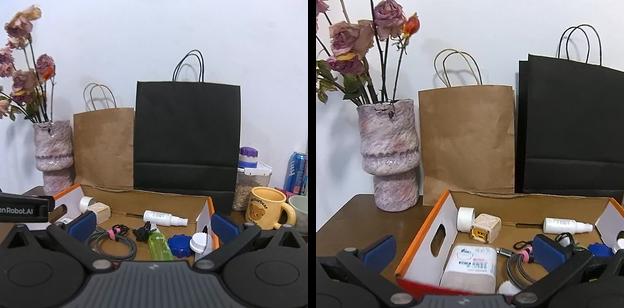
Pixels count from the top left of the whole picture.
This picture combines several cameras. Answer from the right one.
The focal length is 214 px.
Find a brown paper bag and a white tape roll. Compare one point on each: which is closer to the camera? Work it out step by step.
Brown paper bag: at (466, 141), depth ≈ 44.0 cm
White tape roll: at (465, 217), depth ≈ 37.3 cm
Comparison: 37.3 < 44.0
Answer: white tape roll
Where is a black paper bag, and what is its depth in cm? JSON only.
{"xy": [578, 130], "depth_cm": 36.6}
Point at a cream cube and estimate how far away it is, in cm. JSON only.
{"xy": [485, 230], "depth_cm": 35.1}
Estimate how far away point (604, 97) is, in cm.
33.3
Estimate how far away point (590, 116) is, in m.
0.352
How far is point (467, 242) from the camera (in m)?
0.365
